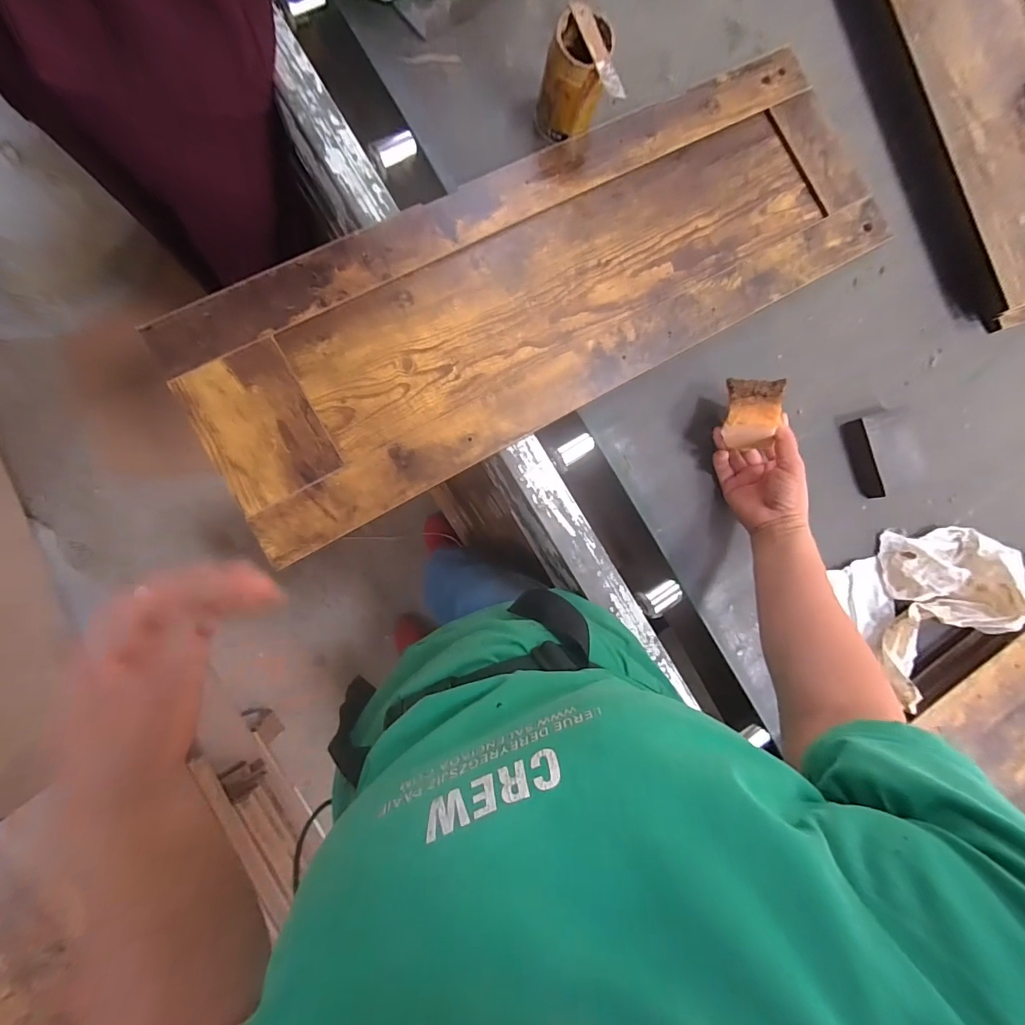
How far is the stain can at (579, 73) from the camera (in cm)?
48.0
